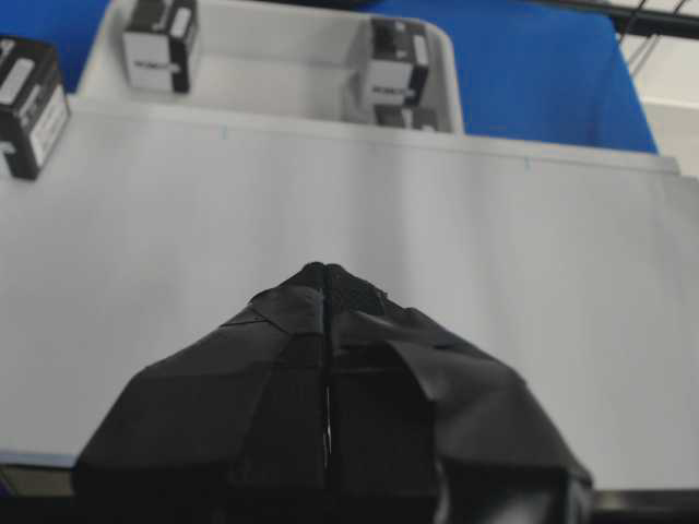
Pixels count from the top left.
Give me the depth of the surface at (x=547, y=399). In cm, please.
39.6 cm.
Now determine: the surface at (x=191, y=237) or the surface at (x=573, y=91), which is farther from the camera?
The surface at (x=573, y=91).
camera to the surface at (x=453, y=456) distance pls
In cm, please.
7.4 cm.
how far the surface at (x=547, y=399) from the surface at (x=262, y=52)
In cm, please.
40.6 cm.
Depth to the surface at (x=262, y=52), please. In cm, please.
63.5 cm.
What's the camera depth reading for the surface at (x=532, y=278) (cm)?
43.9 cm.
